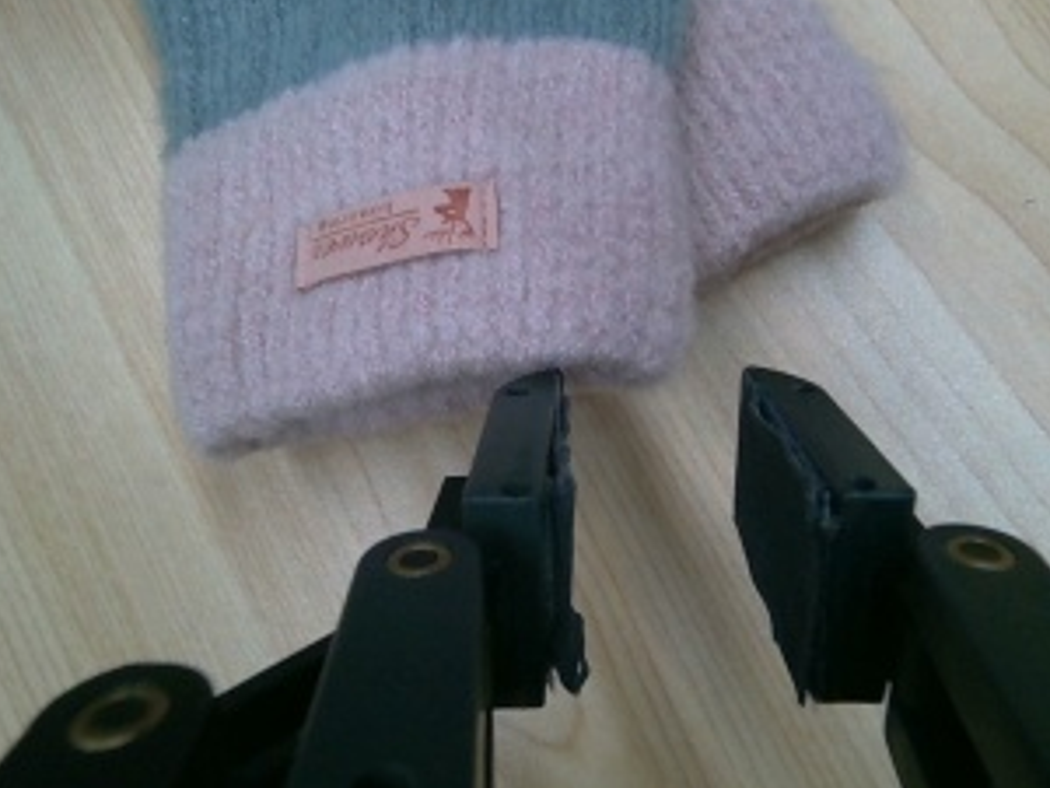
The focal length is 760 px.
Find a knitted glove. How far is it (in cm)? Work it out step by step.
Position in the image: (432, 211)
Edges: (165, 206), (687, 199)
Span in pixels = √((687 - 165)² + (206 - 199)²) = 522 px
Actual span ≈ 8.2 cm
Depth = focal length × actual span / span in pixels = 760 × 8.2 / 522 = 11.9 cm
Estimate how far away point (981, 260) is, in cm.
13.6
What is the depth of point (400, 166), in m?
0.112
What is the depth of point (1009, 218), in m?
0.137
